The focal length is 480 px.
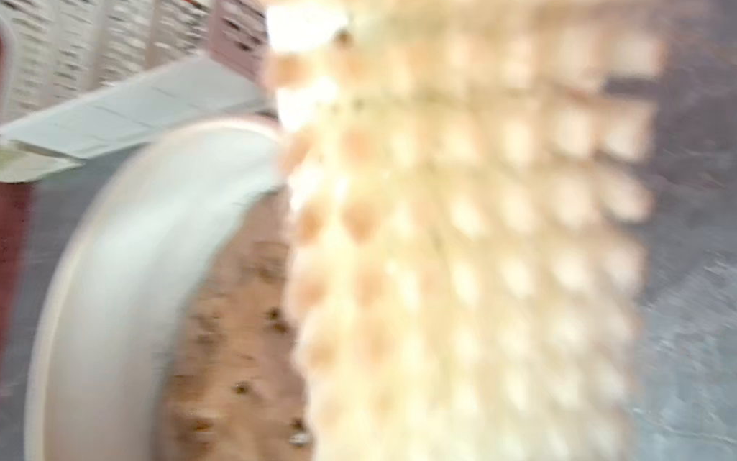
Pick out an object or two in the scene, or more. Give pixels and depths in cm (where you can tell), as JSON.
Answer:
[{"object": "white slotted file organiser", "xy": [60, 14], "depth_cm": 56.2}, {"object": "white bristles", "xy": [463, 201]}]

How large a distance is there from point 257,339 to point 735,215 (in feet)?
0.877

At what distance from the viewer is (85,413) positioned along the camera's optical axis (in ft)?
0.899

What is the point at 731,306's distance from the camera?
0.768 feet

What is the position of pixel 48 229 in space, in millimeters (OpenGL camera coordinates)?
(-384, 3, -662)

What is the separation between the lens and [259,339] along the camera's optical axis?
0.882 feet

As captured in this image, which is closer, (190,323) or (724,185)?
(724,185)

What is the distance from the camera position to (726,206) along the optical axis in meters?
0.242

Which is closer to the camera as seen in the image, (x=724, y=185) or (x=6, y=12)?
(x=724, y=185)

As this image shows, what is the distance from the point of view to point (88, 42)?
0.493m

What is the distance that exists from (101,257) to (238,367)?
0.088m

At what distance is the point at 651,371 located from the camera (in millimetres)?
252

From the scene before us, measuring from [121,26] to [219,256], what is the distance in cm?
32.0

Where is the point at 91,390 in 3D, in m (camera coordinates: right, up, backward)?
(-0.140, -0.077, -0.279)

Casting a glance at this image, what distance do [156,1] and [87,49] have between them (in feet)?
0.425

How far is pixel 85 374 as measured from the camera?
27.9cm

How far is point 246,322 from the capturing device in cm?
27.8
